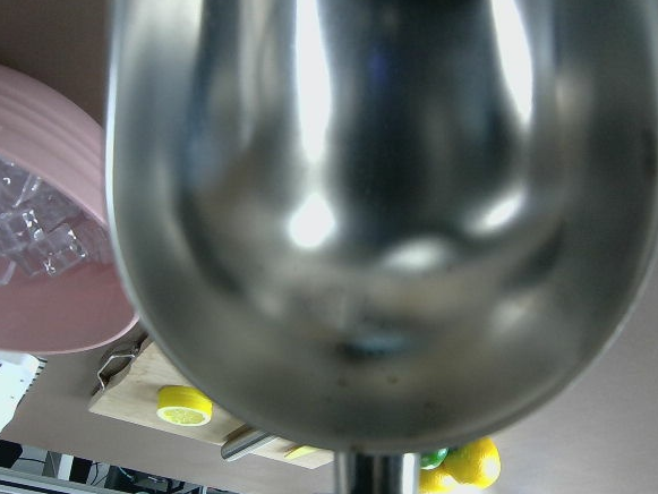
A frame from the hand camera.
So how much further back is the spot at (16, 369) than the spot at (389, 176), then in inches? Roughly is fine.
Roughly 17 inches farther from the camera.
distance from the spot at (244, 159) to the spot at (563, 170) in inches? Roughly is fine.
I'd say 3 inches.
what depth is the spot at (244, 159) at
(in inches) Roughly is fine.
Approximately 6 inches.
Depth of the spot at (411, 265) from the viewer in inches? Roughly is fine.
5 inches.
How far is the spot at (389, 176) from the spot at (16, 369) in inches? Roughly is fine.
Just about 23 inches.
What's the z-distance of the spot at (563, 170) from the camera in inches? Roughly is fine.
Maybe 5 inches.
Need depth of the spot at (308, 241) from the camera. (in inches) Roughly is fine.
Around 5 inches.
